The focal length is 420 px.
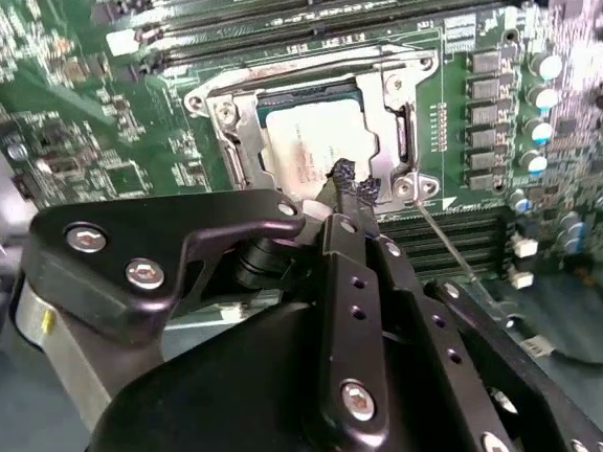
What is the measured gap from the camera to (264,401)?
0.064 metres

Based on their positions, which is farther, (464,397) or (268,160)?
(268,160)

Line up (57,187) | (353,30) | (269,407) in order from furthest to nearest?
(57,187) → (353,30) → (269,407)

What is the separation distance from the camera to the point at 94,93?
17.4cm

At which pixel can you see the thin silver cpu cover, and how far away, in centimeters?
[240,135], 17.4 centimeters

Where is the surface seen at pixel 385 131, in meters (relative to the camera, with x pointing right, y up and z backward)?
(0.035, 0.039, -0.170)

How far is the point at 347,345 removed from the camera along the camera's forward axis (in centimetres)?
7.1

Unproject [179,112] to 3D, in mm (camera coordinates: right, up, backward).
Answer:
(-51, 48, -176)

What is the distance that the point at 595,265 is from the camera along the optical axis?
8.28 inches

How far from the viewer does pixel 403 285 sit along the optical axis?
10.5 centimetres

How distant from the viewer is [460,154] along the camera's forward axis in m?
0.181

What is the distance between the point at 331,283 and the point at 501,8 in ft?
0.421

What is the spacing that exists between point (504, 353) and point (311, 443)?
0.201ft

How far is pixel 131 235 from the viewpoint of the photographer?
78 mm

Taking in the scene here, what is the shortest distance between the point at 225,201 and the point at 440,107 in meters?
0.110

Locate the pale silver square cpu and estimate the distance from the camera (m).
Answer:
(309, 139), 0.172 m

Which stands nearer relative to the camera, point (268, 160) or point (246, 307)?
point (268, 160)

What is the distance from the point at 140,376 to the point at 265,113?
0.127 metres

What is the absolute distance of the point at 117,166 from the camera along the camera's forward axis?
19.2 cm
